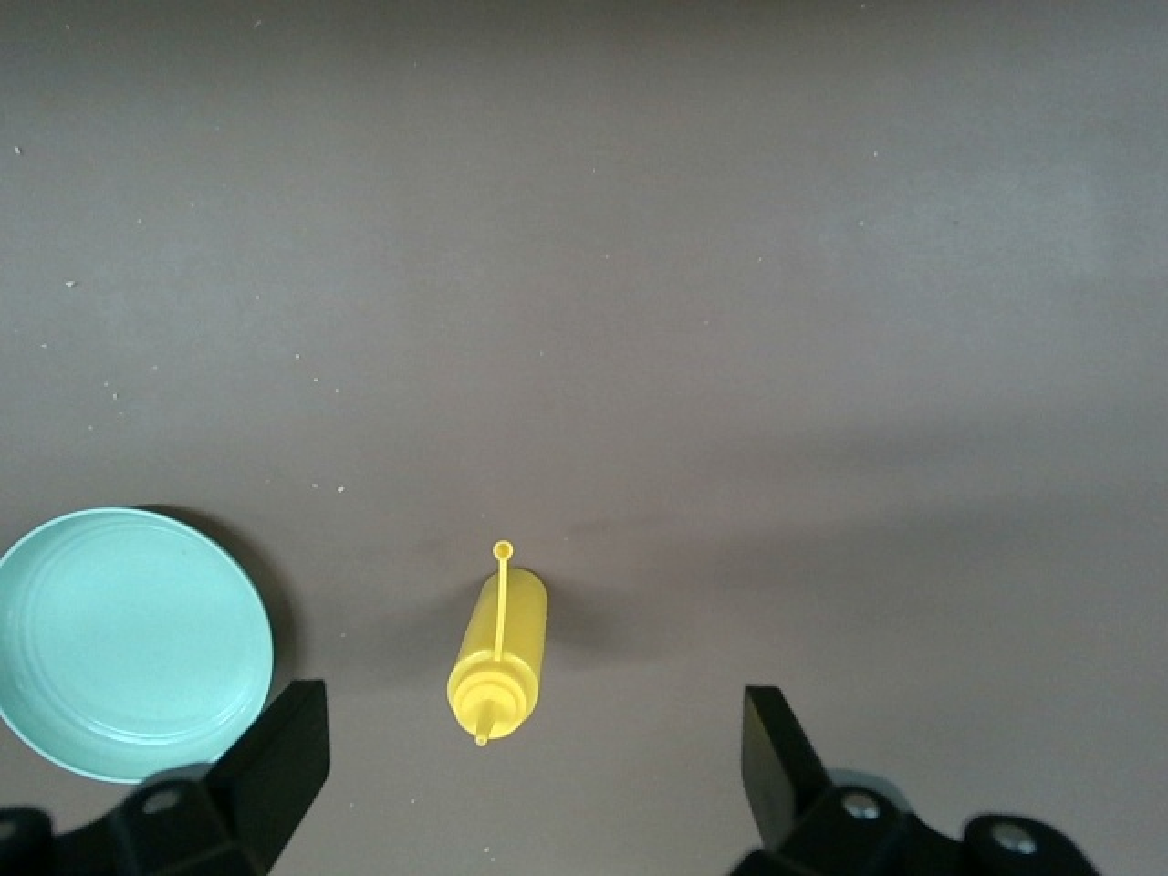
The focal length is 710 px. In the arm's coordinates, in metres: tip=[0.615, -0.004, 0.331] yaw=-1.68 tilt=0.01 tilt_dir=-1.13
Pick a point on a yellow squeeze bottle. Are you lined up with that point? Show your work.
Yellow squeeze bottle: at (493, 688)
Spot straight below the gripper: (562, 475)
Gap right in the image ≈ -0.033 m
Gap up in the image ≈ -0.084 m
Image right, in the arm's axes = (cos(yaw), sin(yaw)) = (cos(-1.68), sin(-1.68)) = (-0.109, -0.994)
Image up, in the arm's axes = (-sin(yaw), cos(yaw)) = (0.994, -0.109)
Move = gap right × image right + gap up × image up = -0.033 × (-0.109, -0.994) + (-0.084) × (0.994, -0.109) = (-0.080, 0.042) m
Target = tip + move = (0.615, -0.004) + (-0.080, 0.042) = (0.535, 0.038) m
Length of the move = √((-0.080)² + 0.042²) = 0.090 m
Lined up (within 0.02 m)? 0.090 ≥ 0.02, so no
